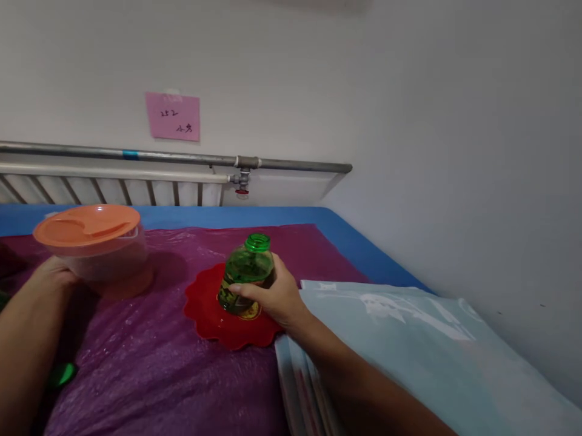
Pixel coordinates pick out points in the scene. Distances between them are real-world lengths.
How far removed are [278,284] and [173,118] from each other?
0.632 meters

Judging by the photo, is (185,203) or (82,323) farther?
(185,203)

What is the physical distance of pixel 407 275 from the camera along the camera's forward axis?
0.565m

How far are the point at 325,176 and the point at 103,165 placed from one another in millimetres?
784

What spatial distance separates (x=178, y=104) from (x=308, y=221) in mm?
633

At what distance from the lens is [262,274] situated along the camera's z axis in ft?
0.820

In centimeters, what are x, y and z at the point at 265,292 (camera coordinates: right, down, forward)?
(-3.1, 12.5, 24.2)

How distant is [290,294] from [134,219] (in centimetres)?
25.7

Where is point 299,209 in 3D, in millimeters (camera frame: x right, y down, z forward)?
(34, -47, 856)

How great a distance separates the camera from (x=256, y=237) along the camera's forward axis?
231 mm

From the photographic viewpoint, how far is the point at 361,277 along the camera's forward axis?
0.511 m

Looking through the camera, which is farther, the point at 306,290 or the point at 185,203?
the point at 185,203

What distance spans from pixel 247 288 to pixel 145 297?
243 mm

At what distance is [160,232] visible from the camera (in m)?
0.475

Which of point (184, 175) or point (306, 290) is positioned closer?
point (306, 290)

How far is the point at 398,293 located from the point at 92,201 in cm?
93.7

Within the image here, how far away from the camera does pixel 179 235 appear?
0.473 m

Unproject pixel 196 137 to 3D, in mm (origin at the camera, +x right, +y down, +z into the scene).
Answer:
(-288, -338, 549)

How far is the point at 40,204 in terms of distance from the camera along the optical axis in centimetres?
46.5

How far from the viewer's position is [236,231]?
21.55 inches

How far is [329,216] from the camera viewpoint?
0.838 metres
